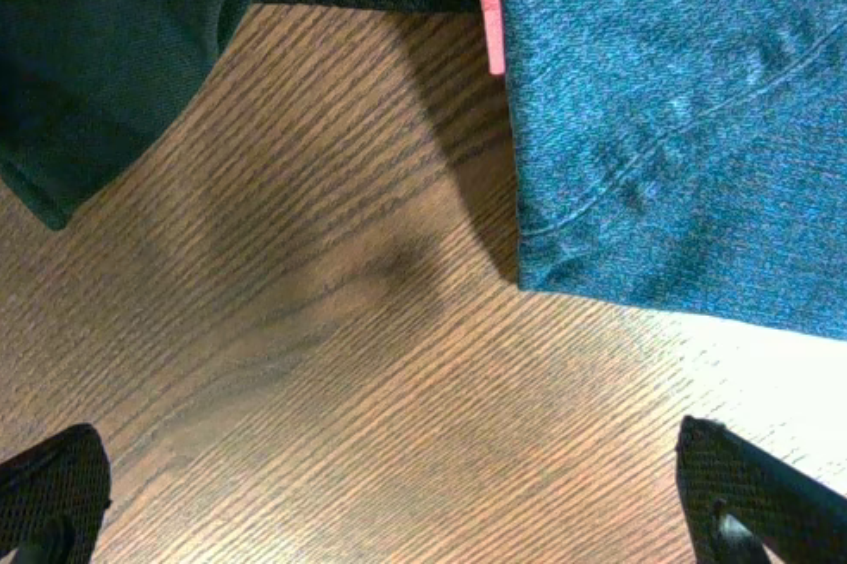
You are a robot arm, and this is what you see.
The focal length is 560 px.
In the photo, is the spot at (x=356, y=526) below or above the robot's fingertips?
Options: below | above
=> below
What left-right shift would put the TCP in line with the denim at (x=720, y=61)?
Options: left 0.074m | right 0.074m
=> right 0.074m
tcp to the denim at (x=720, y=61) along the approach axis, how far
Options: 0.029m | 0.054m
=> 0.054m
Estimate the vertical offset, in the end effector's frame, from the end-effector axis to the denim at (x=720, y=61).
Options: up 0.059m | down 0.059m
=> up 0.059m
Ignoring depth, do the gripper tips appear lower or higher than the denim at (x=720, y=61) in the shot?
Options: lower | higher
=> lower
